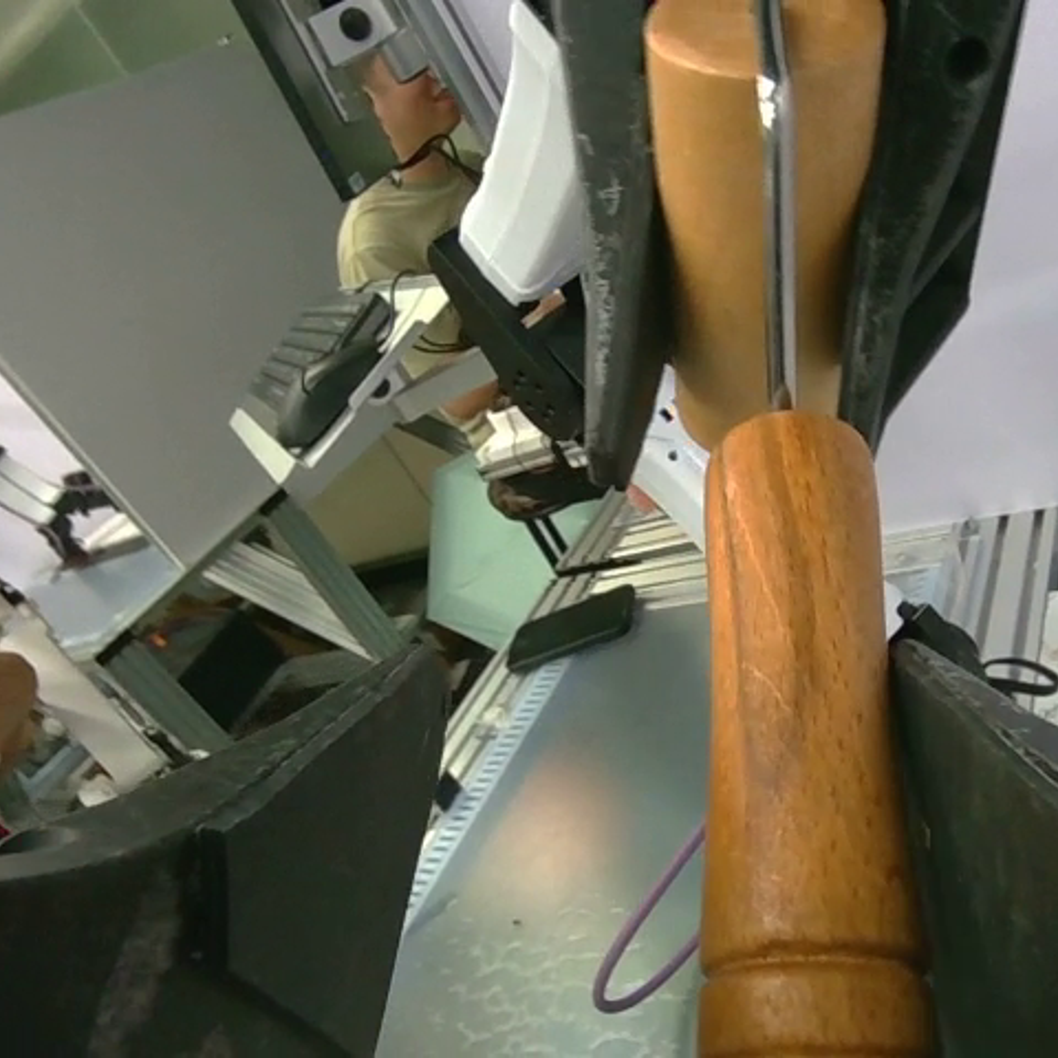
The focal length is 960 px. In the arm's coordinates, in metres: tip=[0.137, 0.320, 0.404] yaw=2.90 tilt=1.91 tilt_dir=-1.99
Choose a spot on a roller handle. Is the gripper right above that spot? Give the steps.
Roller handle: at (816, 990)
Where the gripper would land: below the picture
Error right in the picture ≈ 0.014 m
Error up in the picture ≈ -0.055 m, after correcting for the viewing angle (in raw pixels, the point is above the landing spot)
Picture right, in the arm's axes = (cos(yaw), sin(yaw)) = (cos(2.90), sin(2.90)) = (-0.971, 0.239)
Picture up, in the arm's axes = (-sin(yaw), cos(yaw)) = (-0.239, -0.971)
Move = error right · picture right + error up · picture up = 0.014 · (-0.971, 0.239) + (-0.055) · (-0.239, -0.971) = (0.000, 0.057) m
New position = tip + move = (0.137, 0.320) + (0.000, 0.057) = (0.137, 0.377) m
Length of the move = √(0.000² + 0.057²) = 0.057 m
Lined up (within 0.02 m)? 0.057 ≥ 0.02, so no
